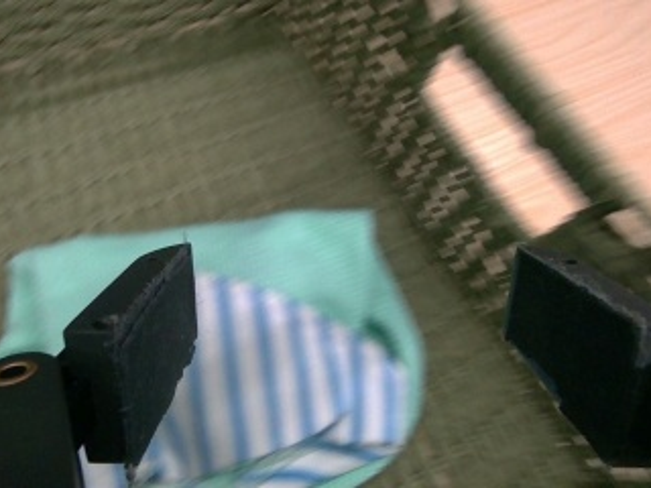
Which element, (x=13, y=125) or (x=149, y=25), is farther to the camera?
(x=149, y=25)

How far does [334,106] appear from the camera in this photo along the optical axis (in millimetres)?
273

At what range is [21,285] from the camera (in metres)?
0.20

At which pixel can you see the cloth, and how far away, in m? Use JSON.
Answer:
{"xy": [289, 356], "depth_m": 0.205}

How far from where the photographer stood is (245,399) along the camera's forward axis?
196mm

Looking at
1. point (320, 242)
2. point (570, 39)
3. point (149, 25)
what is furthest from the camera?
point (570, 39)

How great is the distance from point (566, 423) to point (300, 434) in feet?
0.42

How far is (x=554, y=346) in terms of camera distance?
8.2 cm

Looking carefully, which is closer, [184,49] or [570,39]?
[184,49]

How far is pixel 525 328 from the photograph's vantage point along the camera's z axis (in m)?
0.09

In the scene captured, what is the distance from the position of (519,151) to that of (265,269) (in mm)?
188

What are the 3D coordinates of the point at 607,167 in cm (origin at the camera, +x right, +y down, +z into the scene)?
(8.6, -2.3, 13.6)

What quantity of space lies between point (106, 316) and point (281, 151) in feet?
0.65

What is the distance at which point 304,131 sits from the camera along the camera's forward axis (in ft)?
0.86

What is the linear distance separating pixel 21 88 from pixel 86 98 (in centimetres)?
3.6

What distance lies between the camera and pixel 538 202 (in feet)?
0.91

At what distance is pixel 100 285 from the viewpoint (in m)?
0.21

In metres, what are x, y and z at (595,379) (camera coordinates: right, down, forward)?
(0.044, 0.022, 0.073)
